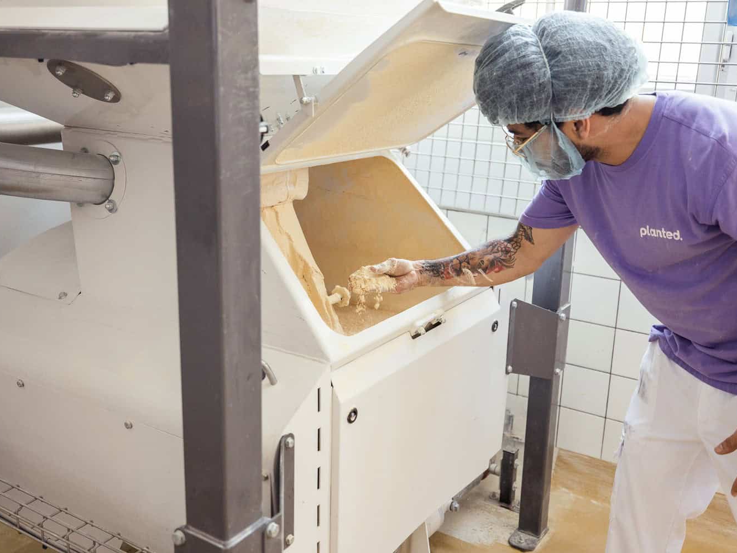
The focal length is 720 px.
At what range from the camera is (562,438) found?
8.29ft

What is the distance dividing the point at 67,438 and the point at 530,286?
1.64 m

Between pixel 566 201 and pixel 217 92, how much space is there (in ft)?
3.09

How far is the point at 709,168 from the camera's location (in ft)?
3.89

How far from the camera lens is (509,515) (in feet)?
7.16

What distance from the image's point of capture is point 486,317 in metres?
1.70

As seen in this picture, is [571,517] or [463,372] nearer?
[463,372]

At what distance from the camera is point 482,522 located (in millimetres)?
2139

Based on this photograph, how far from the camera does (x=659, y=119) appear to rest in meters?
1.26

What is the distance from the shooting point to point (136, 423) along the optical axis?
4.13 ft

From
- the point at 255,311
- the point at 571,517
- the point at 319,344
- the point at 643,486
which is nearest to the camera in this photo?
the point at 255,311

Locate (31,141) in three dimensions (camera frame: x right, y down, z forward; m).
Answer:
(-0.86, -0.34, 1.85)

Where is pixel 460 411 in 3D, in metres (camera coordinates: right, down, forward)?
(0.21, 0.31, 1.66)

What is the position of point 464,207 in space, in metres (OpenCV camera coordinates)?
(0.35, -0.25, 2.61)

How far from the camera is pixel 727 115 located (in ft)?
4.02

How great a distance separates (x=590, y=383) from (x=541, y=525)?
0.58 m

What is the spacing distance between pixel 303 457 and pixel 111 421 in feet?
1.21

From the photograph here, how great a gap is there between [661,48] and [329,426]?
1.58 meters

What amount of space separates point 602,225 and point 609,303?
0.99m

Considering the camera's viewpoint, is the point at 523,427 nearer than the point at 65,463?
No

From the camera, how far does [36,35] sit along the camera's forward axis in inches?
36.4

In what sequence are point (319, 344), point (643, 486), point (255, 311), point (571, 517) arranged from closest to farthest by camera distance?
1. point (255, 311)
2. point (319, 344)
3. point (643, 486)
4. point (571, 517)
